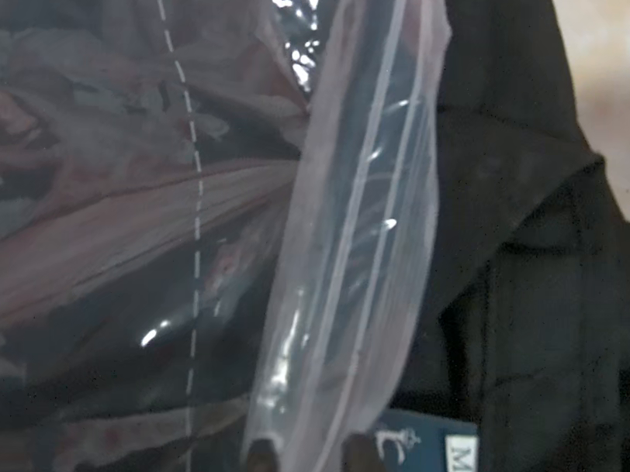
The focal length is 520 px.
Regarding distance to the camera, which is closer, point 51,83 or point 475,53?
point 51,83

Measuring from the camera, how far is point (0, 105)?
0.482ft

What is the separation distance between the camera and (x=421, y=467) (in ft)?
0.468

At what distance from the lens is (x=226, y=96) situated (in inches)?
6.03

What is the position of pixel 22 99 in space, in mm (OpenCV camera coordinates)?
(-86, -38, 148)

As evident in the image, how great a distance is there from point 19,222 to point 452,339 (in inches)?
4.88

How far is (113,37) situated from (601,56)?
191 mm

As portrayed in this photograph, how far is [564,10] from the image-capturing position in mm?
214

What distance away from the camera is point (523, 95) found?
0.172 meters

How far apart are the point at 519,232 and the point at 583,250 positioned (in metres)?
0.019

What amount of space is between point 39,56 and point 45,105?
0.017 m

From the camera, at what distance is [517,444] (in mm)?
142

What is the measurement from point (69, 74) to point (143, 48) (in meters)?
0.023

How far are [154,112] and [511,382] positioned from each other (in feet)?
0.398

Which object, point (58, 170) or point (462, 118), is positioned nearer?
point (58, 170)

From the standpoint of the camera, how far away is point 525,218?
15.1cm

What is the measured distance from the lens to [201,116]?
0.494 ft

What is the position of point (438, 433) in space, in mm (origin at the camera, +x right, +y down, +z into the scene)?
(32, 47, 144)

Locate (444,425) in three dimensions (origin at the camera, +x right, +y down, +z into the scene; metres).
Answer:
(0.033, 0.045, 0.144)

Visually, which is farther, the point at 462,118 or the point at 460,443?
the point at 462,118

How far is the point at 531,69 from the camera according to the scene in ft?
0.572
